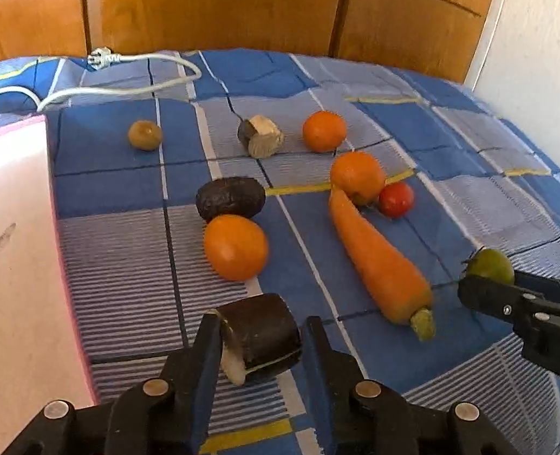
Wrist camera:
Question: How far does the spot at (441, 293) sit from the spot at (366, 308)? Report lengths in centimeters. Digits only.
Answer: 5.7

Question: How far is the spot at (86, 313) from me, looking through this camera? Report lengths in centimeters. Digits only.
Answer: 14.6

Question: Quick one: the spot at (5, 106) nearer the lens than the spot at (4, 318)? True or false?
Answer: False.

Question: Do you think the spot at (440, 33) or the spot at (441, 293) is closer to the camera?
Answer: spot at (441, 293)

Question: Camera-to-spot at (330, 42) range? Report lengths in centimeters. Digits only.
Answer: 50.1

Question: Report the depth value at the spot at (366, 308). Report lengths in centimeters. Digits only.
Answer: 17.8

